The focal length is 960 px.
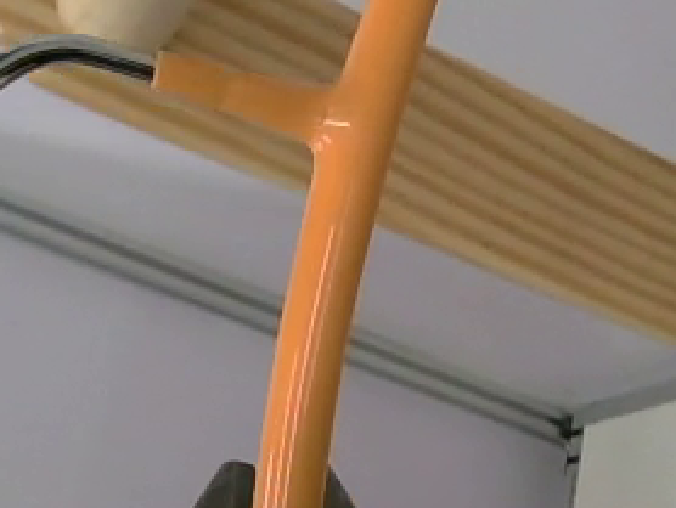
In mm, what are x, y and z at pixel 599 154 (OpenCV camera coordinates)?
(71, -27, 268)

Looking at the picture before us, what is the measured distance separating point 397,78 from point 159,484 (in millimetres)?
758

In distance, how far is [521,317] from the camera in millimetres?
829

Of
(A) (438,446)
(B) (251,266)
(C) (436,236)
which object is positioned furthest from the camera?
(A) (438,446)

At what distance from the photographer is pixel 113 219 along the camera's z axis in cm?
82.5

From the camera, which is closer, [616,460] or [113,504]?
[113,504]

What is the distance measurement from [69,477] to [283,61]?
0.633 meters

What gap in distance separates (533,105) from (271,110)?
16.4 cm

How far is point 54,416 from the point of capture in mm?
796

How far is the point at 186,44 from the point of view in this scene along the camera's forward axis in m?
0.226

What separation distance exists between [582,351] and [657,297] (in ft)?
1.983

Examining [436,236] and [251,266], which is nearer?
[436,236]

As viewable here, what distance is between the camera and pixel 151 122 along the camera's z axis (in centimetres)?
23.0

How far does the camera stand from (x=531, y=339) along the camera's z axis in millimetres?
858

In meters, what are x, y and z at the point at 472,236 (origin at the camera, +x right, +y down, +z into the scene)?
(0.036, -0.004, 0.257)

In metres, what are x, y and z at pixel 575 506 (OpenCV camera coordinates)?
(0.227, 0.243, 0.902)

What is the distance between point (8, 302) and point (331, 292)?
0.765 meters

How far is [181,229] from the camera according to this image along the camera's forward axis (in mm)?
817

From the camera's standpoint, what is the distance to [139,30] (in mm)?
211

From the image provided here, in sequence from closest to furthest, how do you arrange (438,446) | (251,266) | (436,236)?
(436,236) → (251,266) → (438,446)

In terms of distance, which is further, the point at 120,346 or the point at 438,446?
the point at 438,446

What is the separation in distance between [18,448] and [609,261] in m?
0.633

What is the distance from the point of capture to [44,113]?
27.80 inches
